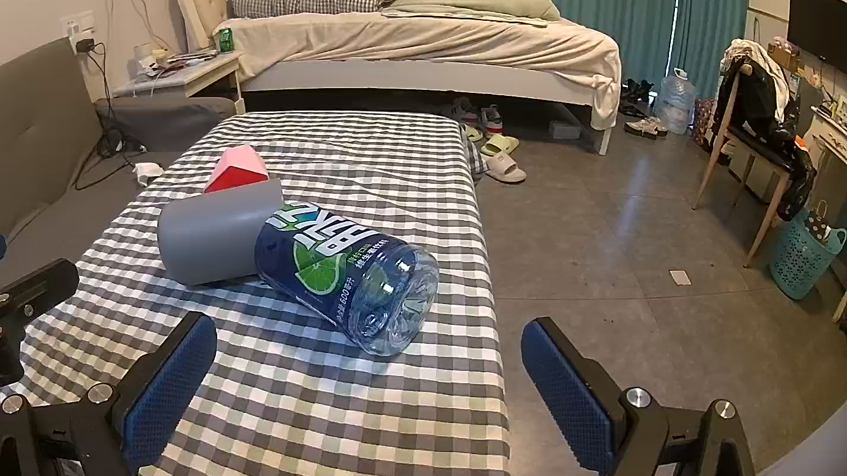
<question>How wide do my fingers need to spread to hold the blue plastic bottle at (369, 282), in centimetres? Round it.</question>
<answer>Approximately 6 cm.</answer>
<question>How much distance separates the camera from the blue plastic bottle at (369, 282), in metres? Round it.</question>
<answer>Approximately 0.19 m.</answer>
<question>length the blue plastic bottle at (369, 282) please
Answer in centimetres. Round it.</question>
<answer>Approximately 12 cm.</answer>
